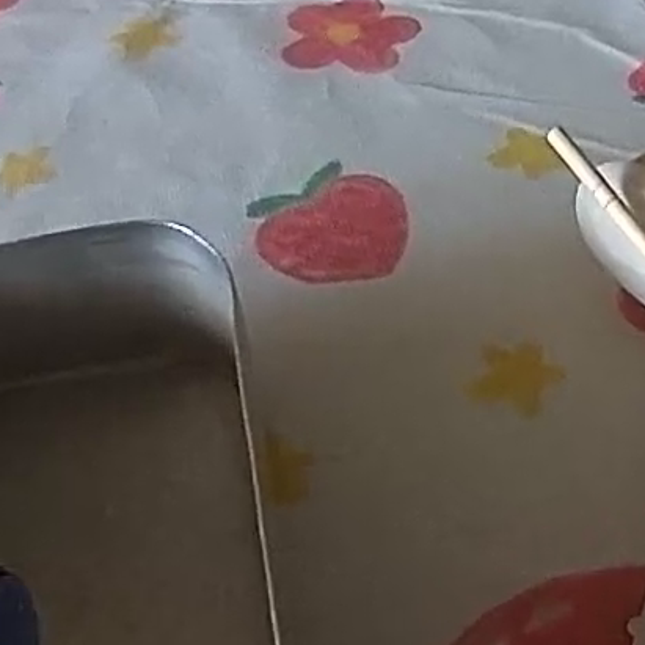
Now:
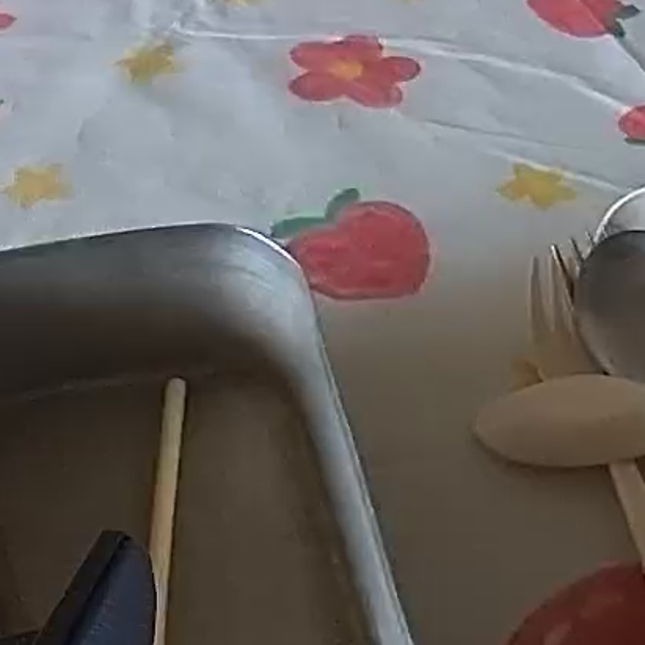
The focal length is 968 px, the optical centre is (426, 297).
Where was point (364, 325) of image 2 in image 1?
[333, 309]
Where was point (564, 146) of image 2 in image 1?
[564, 107]
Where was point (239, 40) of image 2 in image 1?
[236, 6]
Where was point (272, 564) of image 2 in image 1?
[211, 564]
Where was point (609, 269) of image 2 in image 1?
moved
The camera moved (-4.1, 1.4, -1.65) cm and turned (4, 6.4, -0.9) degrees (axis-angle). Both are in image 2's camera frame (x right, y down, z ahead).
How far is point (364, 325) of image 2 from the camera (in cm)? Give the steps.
Match in image 1: (333, 309)
Lens distortion: small
With the camera's turn undone = (333, 309) rotated by (-4, -6.4, 0.9) degrees = (221, 375)
Disparity in x = 221 - 364 = -143 px
Pixels from centre = 221 - 426 = -205 px
Depth = (focal length * move right - pixels from centre * move ahead) / disparity = (968 * (-4.1) - (-205) * (-1.65)) / (-143) = (-3968.8 - 338.25) / (-143) = -4307.05 / (-143) = 30.1 cm
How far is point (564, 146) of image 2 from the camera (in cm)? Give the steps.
Match in image 1: (564, 107)
Lens distortion: small
With the camera's turn undone = (564, 107) rotated by (-4, -6.4, 0.9) degrees = (456, 179)
Disparity in x = 456 - 564 = -108 px
Pixels from centre = 456 - 426 = 30 px
Depth = (focal length * move right - pixels from centre * move ahead) / disparity = (968 * (-4.1) - 30 * (-1.65)) / (-108) = (-3968.8 - (-49.5)) / (-108) = -3919.3 / (-108) = 36.3 cm
